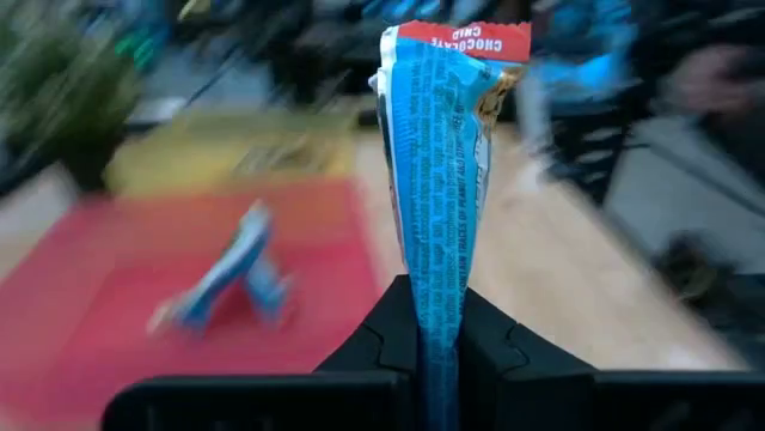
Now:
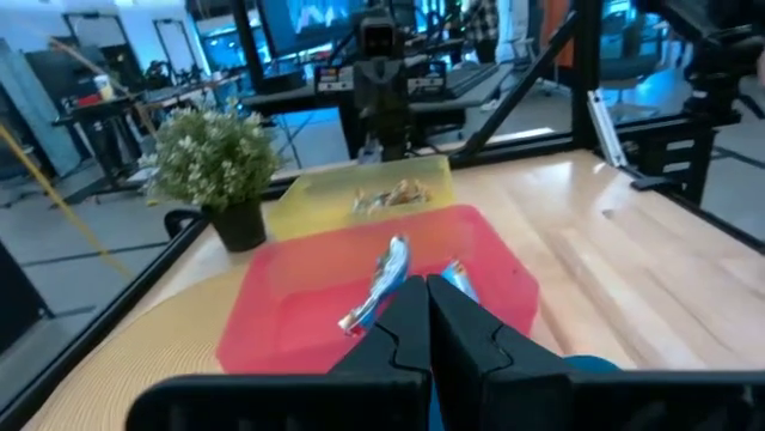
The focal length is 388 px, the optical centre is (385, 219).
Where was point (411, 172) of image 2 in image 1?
[311, 126]
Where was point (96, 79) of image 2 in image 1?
out of view
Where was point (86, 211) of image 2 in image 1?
out of view
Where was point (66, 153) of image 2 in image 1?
out of view
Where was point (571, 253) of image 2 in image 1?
hidden
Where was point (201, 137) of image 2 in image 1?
[7, 44]
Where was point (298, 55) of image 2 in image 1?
out of view
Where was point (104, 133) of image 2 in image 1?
out of view
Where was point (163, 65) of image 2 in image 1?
out of view
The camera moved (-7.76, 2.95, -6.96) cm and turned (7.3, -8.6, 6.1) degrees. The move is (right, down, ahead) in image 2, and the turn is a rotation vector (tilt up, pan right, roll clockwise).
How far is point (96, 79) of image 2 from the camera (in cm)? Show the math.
Same point in image 1: out of view, so can't triangulate
Depth ≈ 363.1 cm
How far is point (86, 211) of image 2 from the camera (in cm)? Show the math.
Same point in image 1: out of view, so can't triangulate
Depth ≈ 391.7 cm
